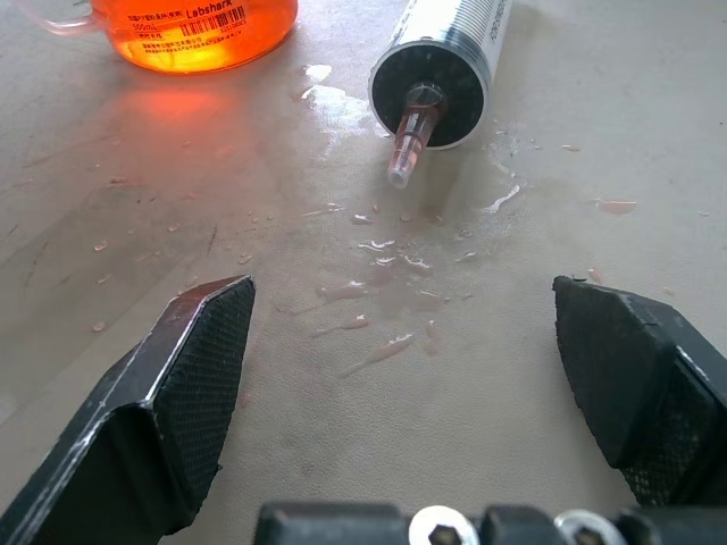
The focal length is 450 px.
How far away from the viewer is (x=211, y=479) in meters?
0.07

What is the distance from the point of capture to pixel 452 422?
3.70 inches

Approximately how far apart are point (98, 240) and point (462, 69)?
0.11 metres

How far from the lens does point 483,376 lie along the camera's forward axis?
0.10 metres

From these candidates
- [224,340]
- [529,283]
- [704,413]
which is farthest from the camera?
[529,283]

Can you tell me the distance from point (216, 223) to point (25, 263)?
53 mm

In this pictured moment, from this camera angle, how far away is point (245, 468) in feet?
0.30

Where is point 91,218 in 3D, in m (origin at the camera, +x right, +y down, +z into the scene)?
(-0.079, -0.016, 0.134)

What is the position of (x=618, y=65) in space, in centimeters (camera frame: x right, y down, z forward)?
(9.6, -7.7, 16.5)

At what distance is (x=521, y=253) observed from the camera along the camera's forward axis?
0.12 m

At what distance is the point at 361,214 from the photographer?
0.13 metres

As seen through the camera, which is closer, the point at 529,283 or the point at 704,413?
the point at 704,413

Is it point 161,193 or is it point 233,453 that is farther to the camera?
point 161,193

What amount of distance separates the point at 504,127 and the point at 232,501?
13.1 cm

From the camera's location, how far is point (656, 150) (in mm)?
137

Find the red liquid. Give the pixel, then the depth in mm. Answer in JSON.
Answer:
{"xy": [194, 28], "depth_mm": 164}

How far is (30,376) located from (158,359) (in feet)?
0.20

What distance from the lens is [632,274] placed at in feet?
0.36
